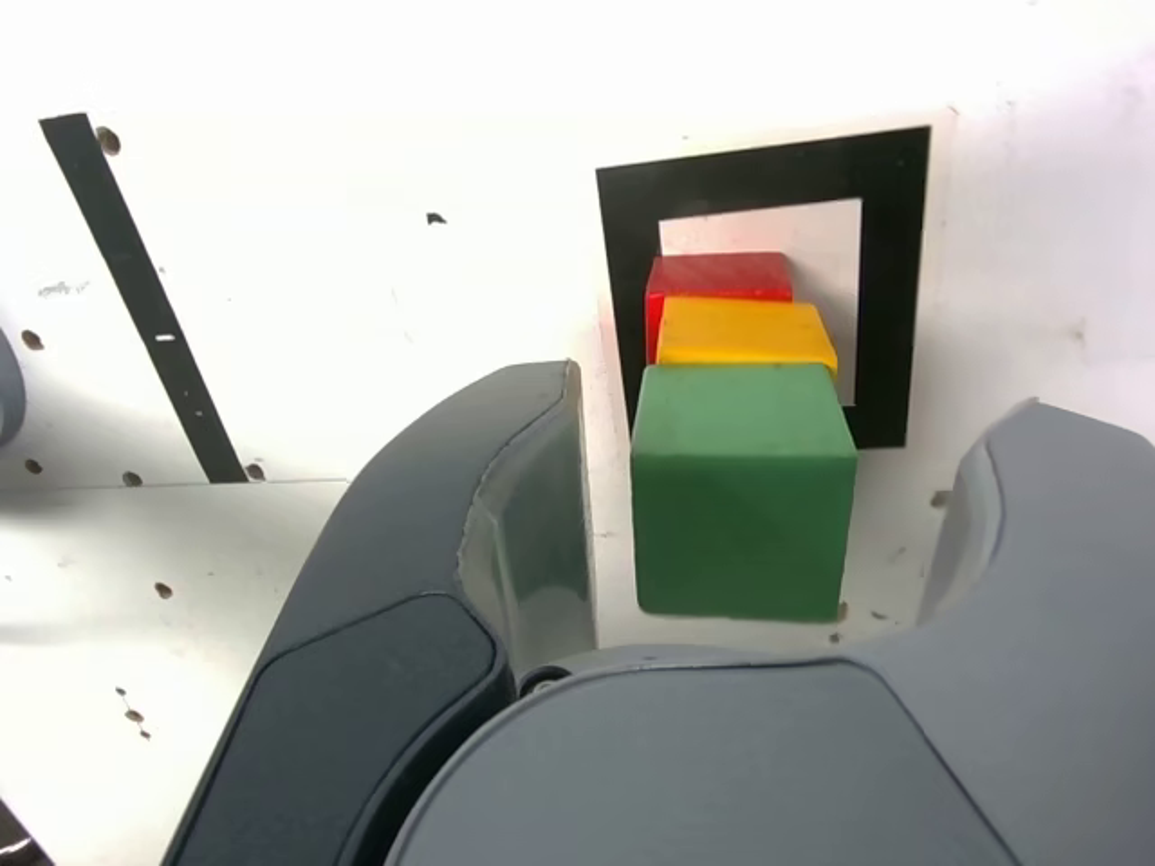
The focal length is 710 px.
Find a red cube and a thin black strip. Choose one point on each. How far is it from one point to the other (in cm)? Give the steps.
Red cube: at (719, 275), depth ≈ 20.8 cm
Thin black strip: at (69, 134), depth ≈ 24.3 cm
Offset in the image plane ≈ 22.6 cm
Depth offset = 24.3 - 20.8 = 3.5 cm
Distance = sqrt(offset in the image plane^2 + depth offset^2) = sqrt(22.6^2 + 3.5^2) = 22.9 cm
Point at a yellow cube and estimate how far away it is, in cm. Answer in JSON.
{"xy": [704, 329], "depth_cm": 16.7}
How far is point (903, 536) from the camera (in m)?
0.27
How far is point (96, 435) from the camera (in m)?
0.31
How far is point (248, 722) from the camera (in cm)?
6.5
